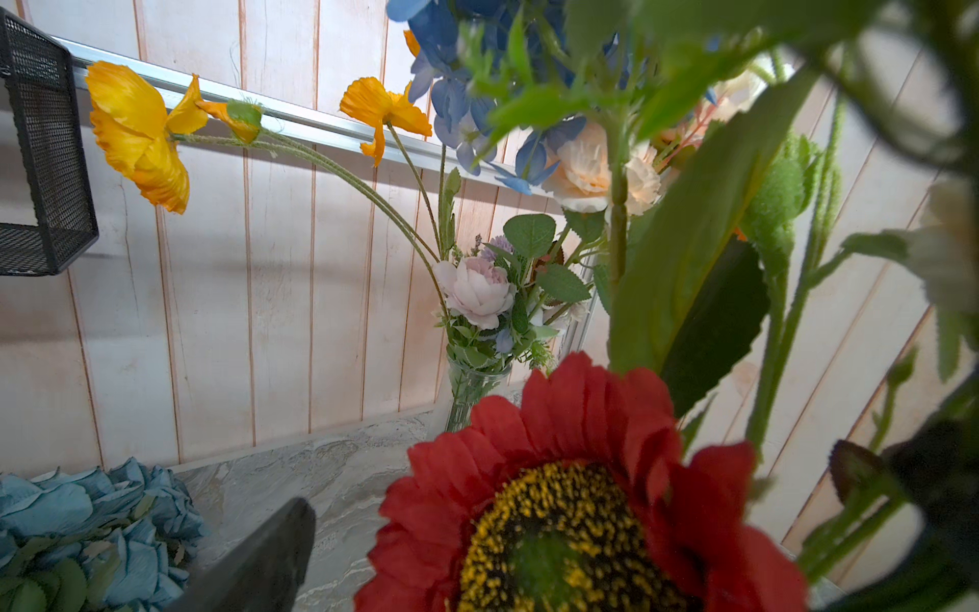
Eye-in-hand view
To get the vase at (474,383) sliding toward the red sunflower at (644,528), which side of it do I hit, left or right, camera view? left
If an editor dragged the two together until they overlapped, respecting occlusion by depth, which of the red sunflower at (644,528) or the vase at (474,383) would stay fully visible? the red sunflower
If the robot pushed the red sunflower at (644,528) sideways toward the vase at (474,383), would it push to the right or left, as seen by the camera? left
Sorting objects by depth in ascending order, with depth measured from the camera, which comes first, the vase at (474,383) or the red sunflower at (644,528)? the red sunflower
